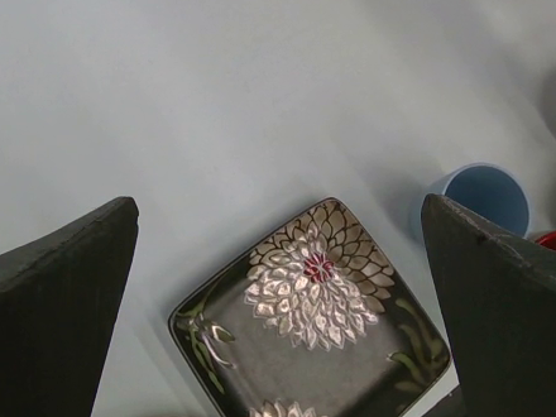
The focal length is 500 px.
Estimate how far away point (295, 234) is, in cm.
45.4
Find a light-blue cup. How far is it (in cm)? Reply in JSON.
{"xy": [483, 188], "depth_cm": 42.4}
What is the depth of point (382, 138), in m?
0.50
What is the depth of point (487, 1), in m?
0.56
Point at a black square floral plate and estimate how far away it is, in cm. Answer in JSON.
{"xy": [308, 341], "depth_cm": 44.3}
